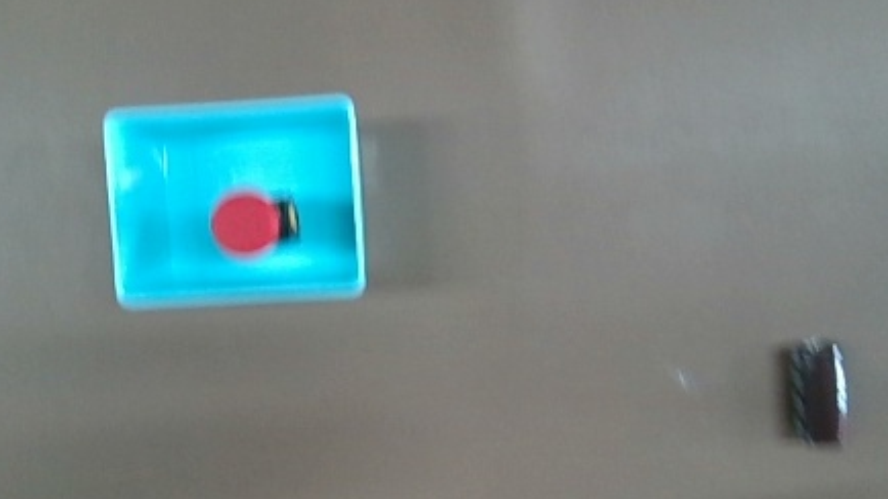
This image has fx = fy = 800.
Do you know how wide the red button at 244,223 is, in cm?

About 3.8 centimetres.

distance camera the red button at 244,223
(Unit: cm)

About 43.9 centimetres.

